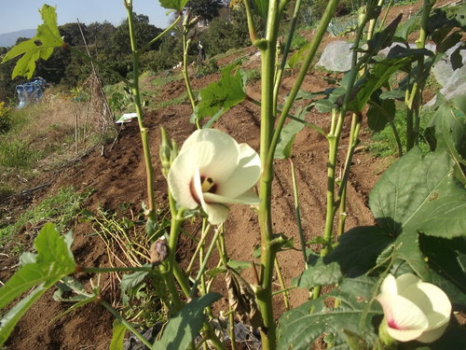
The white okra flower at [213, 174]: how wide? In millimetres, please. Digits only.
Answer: 78
